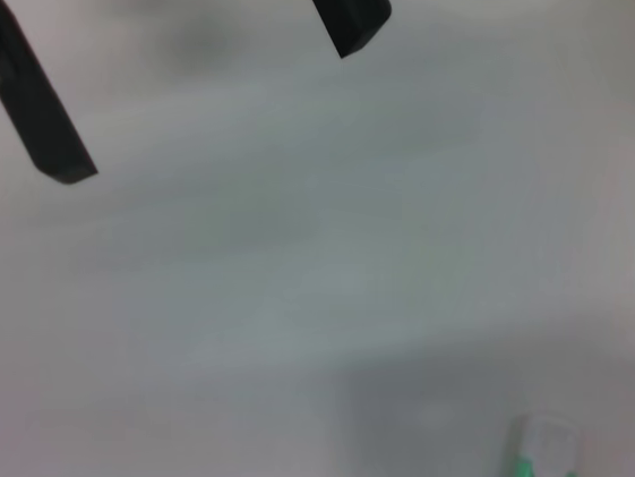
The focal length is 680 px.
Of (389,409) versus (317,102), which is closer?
(389,409)

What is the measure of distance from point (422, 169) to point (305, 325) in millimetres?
60

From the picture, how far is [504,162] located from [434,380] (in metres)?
0.070

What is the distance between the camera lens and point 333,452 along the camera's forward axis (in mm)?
194

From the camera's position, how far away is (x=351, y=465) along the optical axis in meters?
0.193

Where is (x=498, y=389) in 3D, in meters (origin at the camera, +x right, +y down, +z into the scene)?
(0.051, 0.043, 0.194)

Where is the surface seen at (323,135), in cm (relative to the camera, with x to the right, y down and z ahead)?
(0.2, -3.3, 21.8)

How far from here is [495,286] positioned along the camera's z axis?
20.1 cm

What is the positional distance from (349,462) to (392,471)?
0.040 ft

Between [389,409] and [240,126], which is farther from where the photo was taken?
[240,126]

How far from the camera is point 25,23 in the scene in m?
0.237

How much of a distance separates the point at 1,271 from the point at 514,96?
0.552 feet

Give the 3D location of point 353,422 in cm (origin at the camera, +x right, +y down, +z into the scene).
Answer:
(1.0, 5.2, 19.6)

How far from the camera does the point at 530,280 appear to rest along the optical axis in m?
0.201

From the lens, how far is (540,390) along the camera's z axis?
193 mm

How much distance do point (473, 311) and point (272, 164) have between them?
7.7 centimetres

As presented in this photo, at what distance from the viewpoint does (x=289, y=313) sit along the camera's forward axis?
20.5 cm

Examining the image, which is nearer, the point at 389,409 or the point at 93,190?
the point at 389,409

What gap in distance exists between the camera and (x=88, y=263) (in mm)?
214

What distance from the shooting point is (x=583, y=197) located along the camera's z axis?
0.673 ft

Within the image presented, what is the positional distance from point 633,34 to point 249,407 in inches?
6.53
